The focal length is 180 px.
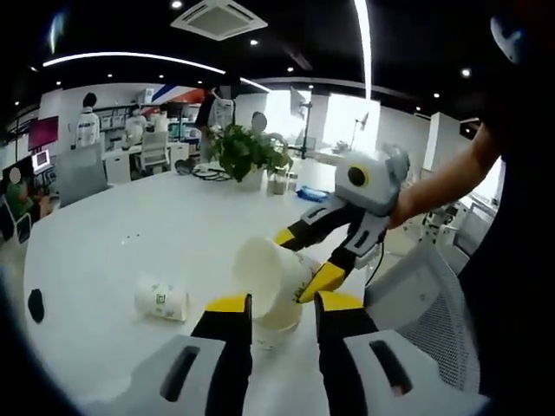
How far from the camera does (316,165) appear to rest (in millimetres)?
1877

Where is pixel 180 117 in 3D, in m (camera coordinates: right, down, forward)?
(-2.241, -1.999, 3.263)

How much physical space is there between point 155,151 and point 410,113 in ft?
21.116

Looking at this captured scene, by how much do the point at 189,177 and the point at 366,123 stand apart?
9.066ft

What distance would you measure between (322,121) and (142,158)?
16.558 ft

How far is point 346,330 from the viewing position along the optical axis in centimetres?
6.4

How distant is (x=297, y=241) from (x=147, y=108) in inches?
228.34

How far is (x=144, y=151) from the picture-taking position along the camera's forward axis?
84.82 inches

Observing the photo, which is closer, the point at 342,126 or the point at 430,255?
the point at 430,255

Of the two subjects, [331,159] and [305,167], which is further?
[331,159]

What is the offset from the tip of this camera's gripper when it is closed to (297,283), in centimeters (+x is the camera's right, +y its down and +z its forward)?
(1.6, 1.6, 2.7)

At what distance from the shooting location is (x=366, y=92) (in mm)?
3892

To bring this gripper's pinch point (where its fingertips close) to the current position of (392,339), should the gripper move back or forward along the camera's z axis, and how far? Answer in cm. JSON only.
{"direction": "back", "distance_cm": 7.5}

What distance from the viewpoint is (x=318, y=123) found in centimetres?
536.2

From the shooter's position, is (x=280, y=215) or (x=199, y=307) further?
(x=280, y=215)

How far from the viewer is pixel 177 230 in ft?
1.587

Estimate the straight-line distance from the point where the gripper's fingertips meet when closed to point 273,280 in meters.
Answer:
0.020

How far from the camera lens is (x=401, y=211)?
222 mm

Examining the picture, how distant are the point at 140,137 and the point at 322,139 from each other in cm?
504.5

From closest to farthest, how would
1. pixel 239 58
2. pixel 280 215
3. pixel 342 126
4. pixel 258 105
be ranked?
pixel 280 215, pixel 239 58, pixel 342 126, pixel 258 105

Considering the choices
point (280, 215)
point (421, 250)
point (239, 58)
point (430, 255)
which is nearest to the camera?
point (430, 255)

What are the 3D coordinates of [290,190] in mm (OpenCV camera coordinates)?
(46, -90, 945)

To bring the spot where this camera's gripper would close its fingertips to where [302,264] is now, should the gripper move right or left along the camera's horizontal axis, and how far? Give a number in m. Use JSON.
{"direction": "right", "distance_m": 0.021}

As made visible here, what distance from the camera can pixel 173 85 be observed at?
416.8cm

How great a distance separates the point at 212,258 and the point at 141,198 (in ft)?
1.729

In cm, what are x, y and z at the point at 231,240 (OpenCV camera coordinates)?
(-14.1, 9.1, 49.0)

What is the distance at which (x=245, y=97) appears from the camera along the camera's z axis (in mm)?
5729
